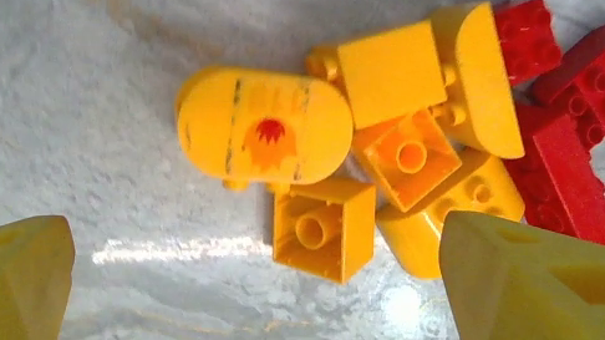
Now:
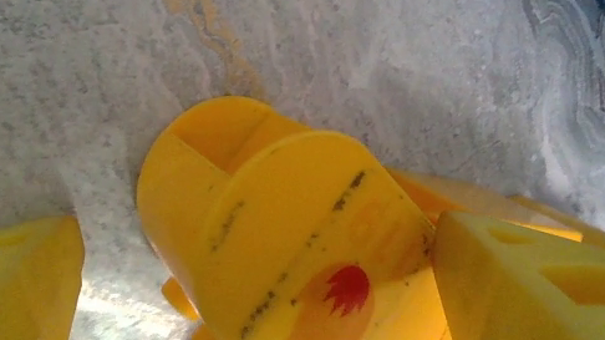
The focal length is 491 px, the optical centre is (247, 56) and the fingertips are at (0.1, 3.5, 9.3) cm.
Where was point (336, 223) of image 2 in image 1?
[240, 107]
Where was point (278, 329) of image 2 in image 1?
[244, 162]
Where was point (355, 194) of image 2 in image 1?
[241, 90]
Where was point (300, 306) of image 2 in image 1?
[248, 148]
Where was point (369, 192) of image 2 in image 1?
[248, 85]
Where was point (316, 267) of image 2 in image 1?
[244, 129]
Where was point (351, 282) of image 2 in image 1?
[269, 125]
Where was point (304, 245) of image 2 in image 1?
[231, 125]
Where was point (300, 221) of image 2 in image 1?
[221, 116]
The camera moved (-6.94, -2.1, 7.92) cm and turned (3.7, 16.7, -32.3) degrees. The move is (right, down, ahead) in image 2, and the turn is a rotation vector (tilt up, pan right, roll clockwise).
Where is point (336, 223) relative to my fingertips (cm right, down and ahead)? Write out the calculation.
Same point in image 1: (240, 107)
Lens distortion: small
Corrected for the turn = (240, 107) rotated by (-3.7, -16.7, 32.3) degrees = (61, 88)
Shift in x = 61 − 336 = -275 px
Pixels from centre = 61 − 247 = -186 px
Depth = (focal length × move right − pixels from centre × move ahead) ÷ shift = (491 × (-6.94) − (-186) × 7.92) ÷ (-275) = (-3407.54 − (-1473.12)) ÷ (-275) = -1934.42 ÷ (-275) = 7.0 cm
Right of the camera = (x − centre x) × depth ÷ focal length = (336 − 247) × 7.0 ÷ 491 = 1.3 cm
Down from the camera = (y − centre y) × depth ÷ focal length = (223 − 56) × 7.0 ÷ 491 = 2.4 cm
Offset = (right, down, depth) − fingertips = (1.3, 2.4, 7.0) − (0.1, 3.5, 9.3) = (1.2, -1.1, -2.3) cm
Would the fingertips close on that exact spot? no
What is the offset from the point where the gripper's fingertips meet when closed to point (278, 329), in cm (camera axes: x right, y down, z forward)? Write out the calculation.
Same point in image 1: (244, 162)
Lens distortion: small
Corrected for the turn = (244, 162) rotated by (-3.7, -16.7, 32.3) degrees = (31, 141)
Shift in x = 31 − 278 = -247 px
Pixels from centre = 31 − 247 = -216 px
Depth = (focal length × move right − pixels from centre × move ahead) ÷ shift = (491 × (-6.94) − (-216) × 7.92) ÷ (-247) = (-3407.54 − (-1710.72)) ÷ (-247) = -1696.82 ÷ (-247) = 6.9 cm
Right of the camera = (x − centre x) × depth ÷ focal length = (278 − 247) × 6.9 ÷ 491 = 0.4 cm
Down from the camera = (y − centre y) × depth ÷ focal length = (329 − 56) × 6.9 ÷ 491 = 3.8 cm
Offset = (right, down, depth) − fingertips = (0.4, 3.8, 6.9) − (0.1, 3.5, 9.3) = (0.3, 0.3, -2.4) cm
Would the fingertips close on that exact spot? yes
